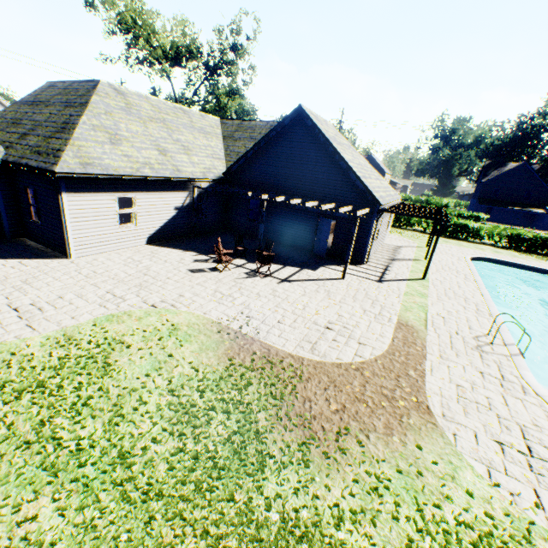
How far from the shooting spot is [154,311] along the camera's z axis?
8469 mm

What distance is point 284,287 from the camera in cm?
1140

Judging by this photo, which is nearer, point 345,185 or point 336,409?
point 336,409

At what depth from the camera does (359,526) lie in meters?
3.87

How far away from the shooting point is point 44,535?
11.1 feet

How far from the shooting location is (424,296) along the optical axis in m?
12.4

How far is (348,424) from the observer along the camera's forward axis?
545 cm

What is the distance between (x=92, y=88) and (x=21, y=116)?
4.02 m

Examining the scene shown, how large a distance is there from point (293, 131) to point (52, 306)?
46.1 ft

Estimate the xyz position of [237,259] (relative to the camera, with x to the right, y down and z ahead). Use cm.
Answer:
(-185, -72, 1391)

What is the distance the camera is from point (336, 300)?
35.5 feet

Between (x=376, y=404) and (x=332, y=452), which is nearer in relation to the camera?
(x=332, y=452)

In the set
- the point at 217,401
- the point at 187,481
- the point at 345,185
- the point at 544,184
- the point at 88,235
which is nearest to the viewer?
the point at 187,481

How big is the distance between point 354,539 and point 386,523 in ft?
1.88

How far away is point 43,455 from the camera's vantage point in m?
4.18

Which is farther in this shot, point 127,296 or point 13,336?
point 127,296

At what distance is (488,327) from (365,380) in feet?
22.2

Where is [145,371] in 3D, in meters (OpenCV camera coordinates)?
(-2.86, 2.17, 6.11)

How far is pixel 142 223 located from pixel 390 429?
13.5 meters

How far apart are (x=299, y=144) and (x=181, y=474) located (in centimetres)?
1577

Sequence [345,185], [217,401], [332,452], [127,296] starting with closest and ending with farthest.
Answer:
[332,452] < [217,401] < [127,296] < [345,185]

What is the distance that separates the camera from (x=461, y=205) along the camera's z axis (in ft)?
257

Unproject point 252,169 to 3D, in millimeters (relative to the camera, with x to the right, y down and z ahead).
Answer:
(-1392, -6687, 17469)
